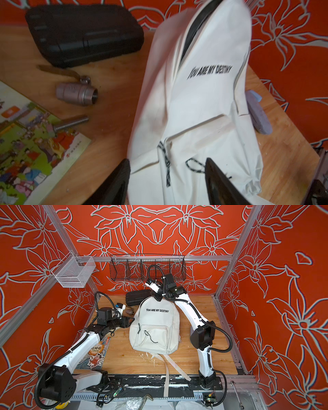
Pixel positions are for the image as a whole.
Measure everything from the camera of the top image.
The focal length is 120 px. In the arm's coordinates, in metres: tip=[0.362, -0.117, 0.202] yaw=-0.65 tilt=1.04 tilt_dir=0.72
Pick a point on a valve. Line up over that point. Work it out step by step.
Valve: pixel (76, 93)
Going straight down, the gripper lands at: (143, 169)
Gap right in the picture ≈ -0.143 m
Gap up in the picture ≈ 0.125 m
Picture right, in the arm's axes = (cos(yaw), sin(yaw)) = (cos(-0.65), sin(-0.65)) = (0.796, -0.605)
Picture up, in the arm's axes = (-sin(yaw), cos(yaw)) = (0.605, 0.796)
Move = gap right · picture right + gap up · picture up = -0.143 · (0.796, -0.605) + 0.125 · (0.605, 0.796) = (-0.038, 0.186) m
Target = tip + move = (0.362, -0.117) + (-0.038, 0.186) = (0.324, 0.069) m
Length of the move = √((-0.038)² + 0.186²) = 0.190 m
Lined up already (within 0.02 m)? 0.190 ≥ 0.02, so no
